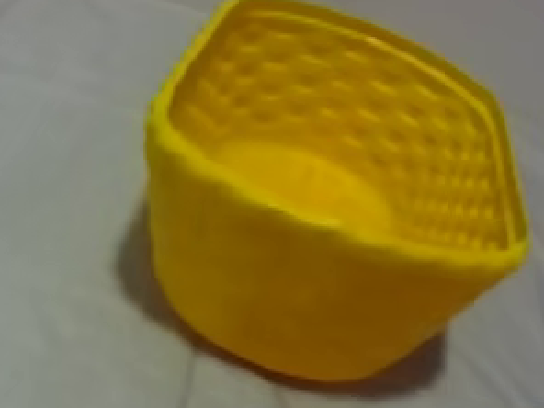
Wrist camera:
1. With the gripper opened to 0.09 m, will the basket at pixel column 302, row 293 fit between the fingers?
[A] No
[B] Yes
A
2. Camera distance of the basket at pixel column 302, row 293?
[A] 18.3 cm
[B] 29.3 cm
B
